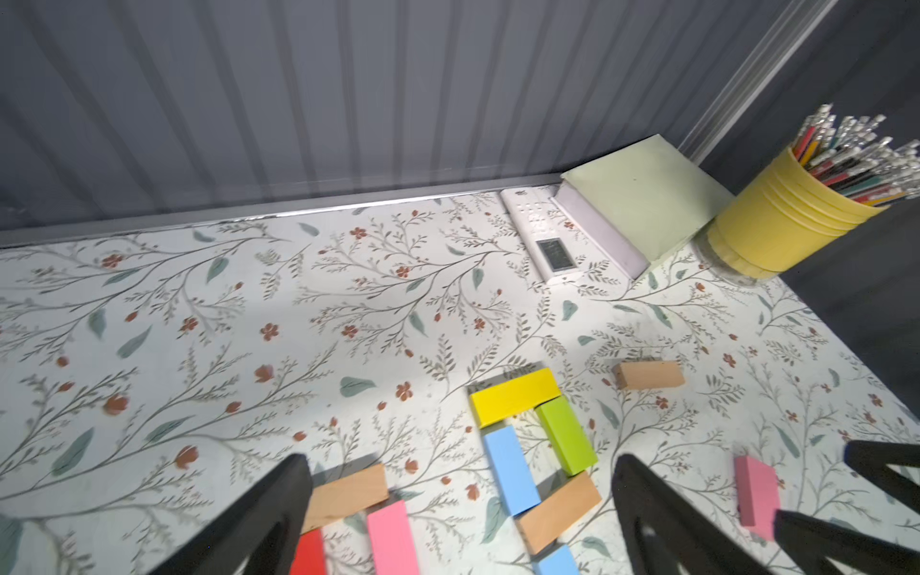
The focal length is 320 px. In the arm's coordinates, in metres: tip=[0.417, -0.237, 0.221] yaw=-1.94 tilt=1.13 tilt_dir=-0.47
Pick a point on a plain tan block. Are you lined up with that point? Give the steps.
Plain tan block: at (356, 492)
Going straight down, the gripper lands at: (409, 517)
Offset right in the image: about -0.042 m
Offset up in the image: about 0.015 m
Image right, in the arm's axes = (cos(yaw), sin(yaw)) = (cos(-1.94), sin(-1.94)) = (-0.361, -0.933)
Image up, in the arm's axes = (-sin(yaw), cos(yaw)) = (0.933, -0.361)
Move = offset right * image right + offset up * image up = -0.042 * (-0.361, -0.933) + 0.015 * (0.933, -0.361) = (0.029, 0.034) m
Target = tip + move = (0.417, -0.237) + (0.029, 0.034) = (0.446, -0.203) m
Distance to move = sqrt(0.029^2 + 0.034^2) = 0.045 m
Lined up (within 0.02 m)? 0.045 >= 0.02, so no
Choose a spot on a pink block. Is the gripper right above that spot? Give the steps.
Pink block: at (388, 522)
Going straight down, the gripper lands at: (409, 517)
Offset right in the image: about -0.016 m
Offset up in the image: about -0.003 m
Image right, in the arm's axes = (cos(yaw), sin(yaw)) = (cos(-1.94), sin(-1.94)) = (-0.361, -0.933)
Image up, in the arm's axes = (-sin(yaw), cos(yaw)) = (0.933, -0.361)
Move = offset right * image right + offset up * image up = -0.016 * (-0.361, -0.933) + (-0.003) * (0.933, -0.361) = (0.003, 0.016) m
Target = tip + move = (0.417, -0.237) + (0.003, 0.016) = (0.420, -0.221) m
Distance to move = sqrt(0.003^2 + 0.016^2) = 0.016 m
Lined up (within 0.02 m)? 0.016 < 0.02, so yes
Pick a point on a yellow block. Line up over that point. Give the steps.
Yellow block: at (515, 396)
Going straight down, the gripper lands at: (409, 517)
Offset right in the image: about 0.094 m
Offset up in the image: about 0.091 m
Image right, in the arm's axes = (cos(yaw), sin(yaw)) = (cos(-1.94), sin(-1.94)) = (-0.361, -0.933)
Image up, in the arm's axes = (-sin(yaw), cos(yaw)) = (0.933, -0.361)
Move = offset right * image right + offset up * image up = 0.094 * (-0.361, -0.933) + 0.091 * (0.933, -0.361) = (0.051, -0.121) m
Target = tip + move = (0.417, -0.237) + (0.051, -0.121) = (0.468, -0.358) m
Distance to move = sqrt(0.051^2 + (-0.121)^2) = 0.131 m
Already lined up (within 0.02 m)? 0.131 >= 0.02, so no
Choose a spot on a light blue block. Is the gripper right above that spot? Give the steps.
Light blue block: at (503, 446)
Going straight down, the gripper lands at: (409, 517)
Offset right in the image: about 0.077 m
Offset up in the image: about 0.049 m
Image right, in the arm's axes = (cos(yaw), sin(yaw)) = (cos(-1.94), sin(-1.94)) = (-0.361, -0.933)
Image up, in the arm's axes = (-sin(yaw), cos(yaw)) = (0.933, -0.361)
Move = offset right * image right + offset up * image up = 0.077 * (-0.361, -0.933) + 0.049 * (0.933, -0.361) = (0.018, -0.090) m
Target = tip + move = (0.417, -0.237) + (0.018, -0.090) = (0.435, -0.327) m
Distance to move = sqrt(0.018^2 + (-0.090)^2) = 0.092 m
Lined up (within 0.02 m)? 0.092 >= 0.02, so no
